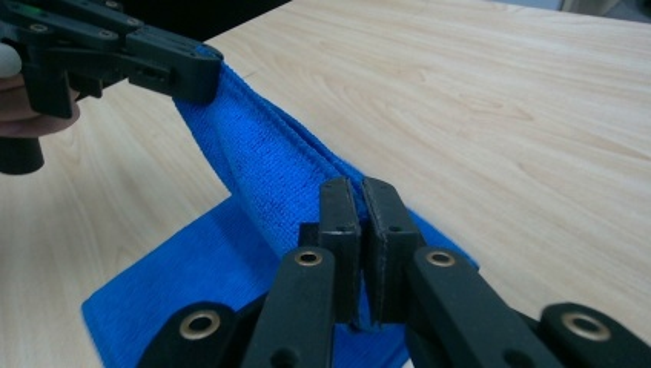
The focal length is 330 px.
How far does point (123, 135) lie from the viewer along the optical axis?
33.5 cm

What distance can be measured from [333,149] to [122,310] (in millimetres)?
176

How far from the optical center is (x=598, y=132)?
0.230m

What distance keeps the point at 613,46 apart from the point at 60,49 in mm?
405

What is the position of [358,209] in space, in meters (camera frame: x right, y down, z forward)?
(0.010, 0.007, 0.095)

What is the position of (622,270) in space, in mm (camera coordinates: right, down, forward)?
(148, 43, 165)

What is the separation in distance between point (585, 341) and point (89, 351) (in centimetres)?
22.6

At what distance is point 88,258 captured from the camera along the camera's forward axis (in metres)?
0.231

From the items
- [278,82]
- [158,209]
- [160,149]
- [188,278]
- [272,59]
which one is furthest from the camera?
[272,59]

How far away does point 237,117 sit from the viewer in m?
0.154

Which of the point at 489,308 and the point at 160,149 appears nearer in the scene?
the point at 489,308

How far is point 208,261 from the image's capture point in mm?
206

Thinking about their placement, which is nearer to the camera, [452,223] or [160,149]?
[452,223]

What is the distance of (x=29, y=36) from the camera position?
5.08 inches

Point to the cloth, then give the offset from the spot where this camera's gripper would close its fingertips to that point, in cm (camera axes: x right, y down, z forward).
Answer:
(261, 167), offset (-3.4, -1.3, 2.3)

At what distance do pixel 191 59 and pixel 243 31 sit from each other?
0.372 m

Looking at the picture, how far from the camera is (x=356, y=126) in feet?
0.916

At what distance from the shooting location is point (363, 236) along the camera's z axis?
0.288ft
